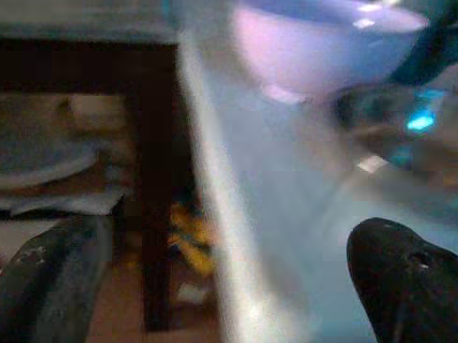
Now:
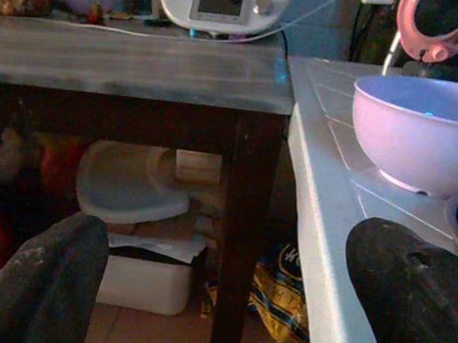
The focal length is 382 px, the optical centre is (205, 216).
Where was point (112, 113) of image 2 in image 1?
out of view
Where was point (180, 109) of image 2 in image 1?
[63, 48]
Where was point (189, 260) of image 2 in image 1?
[107, 211]
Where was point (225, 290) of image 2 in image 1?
[146, 233]
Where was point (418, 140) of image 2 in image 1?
[296, 49]
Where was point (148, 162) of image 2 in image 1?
[42, 117]
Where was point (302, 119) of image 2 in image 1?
[191, 47]
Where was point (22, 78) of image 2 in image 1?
out of view
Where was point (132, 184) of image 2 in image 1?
[28, 143]
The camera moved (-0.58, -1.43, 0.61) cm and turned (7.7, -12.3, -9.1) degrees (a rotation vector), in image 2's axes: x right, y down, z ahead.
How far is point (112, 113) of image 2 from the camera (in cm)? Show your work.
Match in image 1: out of view, so can't triangulate
Depth by eye ≈ 50.5 cm
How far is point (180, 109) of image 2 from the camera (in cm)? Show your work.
Match in image 1: (63, 48)
Lens distortion: small
With the camera's turn undone = (63, 48) rotated by (-7.7, 12.3, 9.1) degrees = (176, 100)
Shift in y = 100 - 109 = -9 px, too small to triangulate
Depth by eye ≈ 48.7 cm
